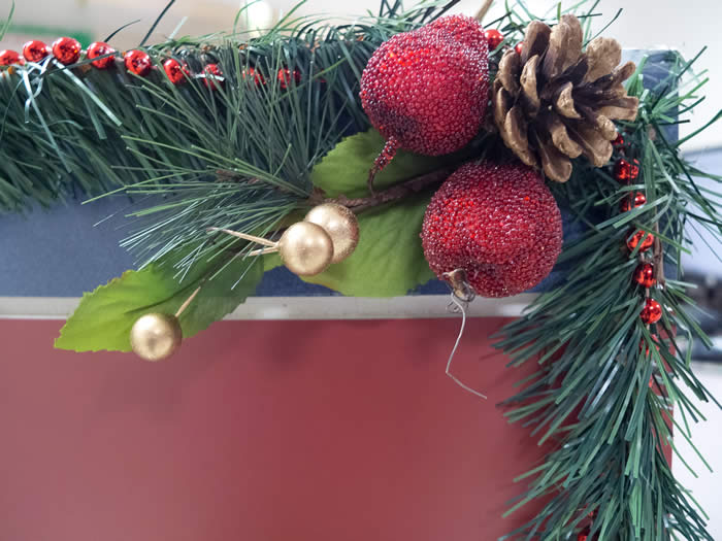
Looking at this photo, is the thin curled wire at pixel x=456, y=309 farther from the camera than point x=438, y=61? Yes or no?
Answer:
Yes
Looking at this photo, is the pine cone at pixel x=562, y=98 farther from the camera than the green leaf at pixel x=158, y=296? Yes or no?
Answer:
No
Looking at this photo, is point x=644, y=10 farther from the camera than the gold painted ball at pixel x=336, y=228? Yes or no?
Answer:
Yes
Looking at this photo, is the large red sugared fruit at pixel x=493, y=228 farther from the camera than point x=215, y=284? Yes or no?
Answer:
No
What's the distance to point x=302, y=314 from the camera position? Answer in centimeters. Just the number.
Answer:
28.9
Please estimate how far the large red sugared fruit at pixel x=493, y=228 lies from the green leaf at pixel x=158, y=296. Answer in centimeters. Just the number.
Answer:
11.9
